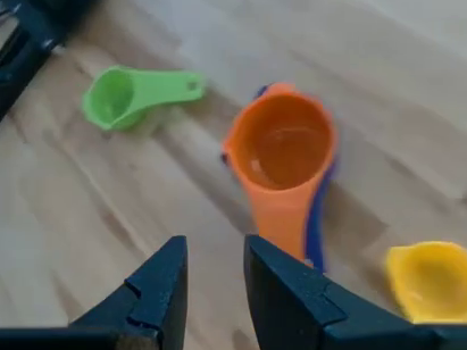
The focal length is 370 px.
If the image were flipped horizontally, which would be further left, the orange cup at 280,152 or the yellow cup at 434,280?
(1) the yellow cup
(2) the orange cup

(1) the yellow cup

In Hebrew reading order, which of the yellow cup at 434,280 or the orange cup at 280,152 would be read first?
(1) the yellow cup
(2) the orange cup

(1) the yellow cup

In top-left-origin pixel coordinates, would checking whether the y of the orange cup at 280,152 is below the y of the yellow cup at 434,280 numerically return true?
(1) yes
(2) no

(1) yes

